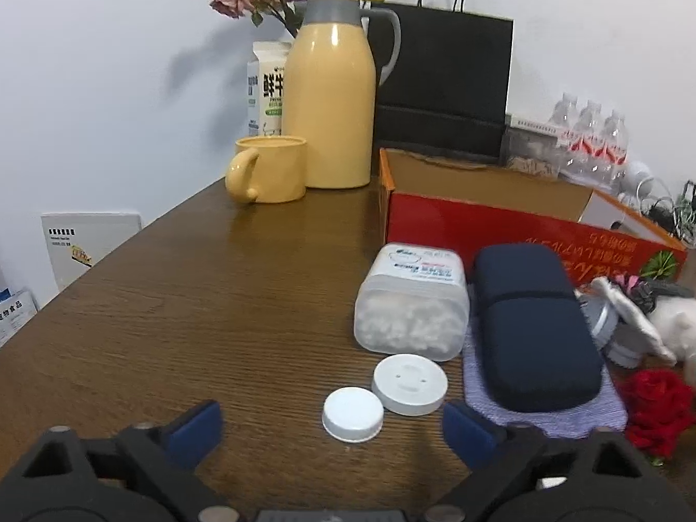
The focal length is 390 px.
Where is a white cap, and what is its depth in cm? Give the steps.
Location: (408, 384)
Endpoints: (373, 377), (446, 392)
Size in the image = √((446 − 373)² + (392 − 377)²) = 75 px
Actual size ≈ 4.0 cm
Distance from the camera = focal length × actual size / size in the image = 390 × 4.0 / 75 = 20.8 cm
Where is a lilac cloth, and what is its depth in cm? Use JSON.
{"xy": [607, 410], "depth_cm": 17.6}
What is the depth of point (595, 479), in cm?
6.1
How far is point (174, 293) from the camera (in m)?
0.286
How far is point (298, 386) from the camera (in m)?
0.209
